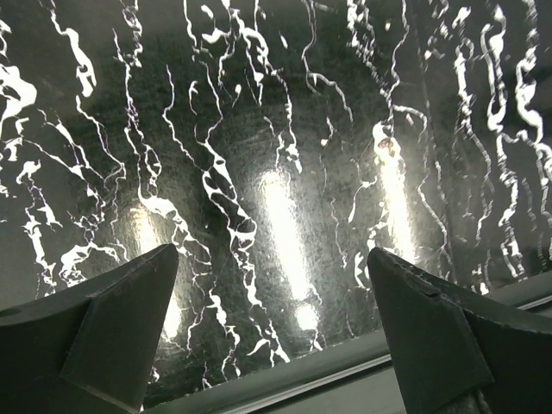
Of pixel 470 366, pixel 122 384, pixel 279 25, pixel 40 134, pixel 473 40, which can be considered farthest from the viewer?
pixel 473 40

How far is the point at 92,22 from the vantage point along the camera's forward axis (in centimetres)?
26.6

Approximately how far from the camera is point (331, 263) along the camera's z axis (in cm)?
32.3

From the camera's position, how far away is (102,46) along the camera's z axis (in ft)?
0.880

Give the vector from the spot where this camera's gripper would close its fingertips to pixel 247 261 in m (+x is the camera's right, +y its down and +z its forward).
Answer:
(-0.026, 0.028, 0.158)

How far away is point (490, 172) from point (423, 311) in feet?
1.049

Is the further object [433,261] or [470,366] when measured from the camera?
[433,261]

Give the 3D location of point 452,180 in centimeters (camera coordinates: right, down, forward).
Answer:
(17.9, -3.0, 34.1)

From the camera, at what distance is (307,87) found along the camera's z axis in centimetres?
30.4

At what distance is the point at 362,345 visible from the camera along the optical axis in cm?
33.8

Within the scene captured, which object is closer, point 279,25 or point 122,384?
point 122,384

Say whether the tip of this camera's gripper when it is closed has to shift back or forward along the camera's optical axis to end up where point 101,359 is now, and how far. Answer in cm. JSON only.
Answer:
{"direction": "back", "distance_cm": 6.3}

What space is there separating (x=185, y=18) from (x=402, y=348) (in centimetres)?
29.1

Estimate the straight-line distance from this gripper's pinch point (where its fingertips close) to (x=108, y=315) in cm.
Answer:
7.5

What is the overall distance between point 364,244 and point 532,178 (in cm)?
20.6

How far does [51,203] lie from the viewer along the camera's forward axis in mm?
271

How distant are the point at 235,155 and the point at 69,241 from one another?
155 millimetres

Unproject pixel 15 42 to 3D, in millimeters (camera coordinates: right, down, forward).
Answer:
(-201, -129, 257)

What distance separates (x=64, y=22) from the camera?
0.262 m

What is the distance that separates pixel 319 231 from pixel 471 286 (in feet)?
0.601

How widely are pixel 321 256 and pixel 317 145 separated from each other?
105 mm

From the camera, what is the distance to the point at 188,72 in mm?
283

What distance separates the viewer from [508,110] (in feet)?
1.139

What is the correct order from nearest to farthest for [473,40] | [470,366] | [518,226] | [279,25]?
[470,366] < [279,25] < [473,40] < [518,226]

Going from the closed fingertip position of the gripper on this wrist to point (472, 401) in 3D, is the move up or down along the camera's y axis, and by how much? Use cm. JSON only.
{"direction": "down", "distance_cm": 2.3}

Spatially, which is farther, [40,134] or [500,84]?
[500,84]

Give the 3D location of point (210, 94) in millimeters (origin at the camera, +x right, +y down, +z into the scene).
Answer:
(-58, -99, 288)
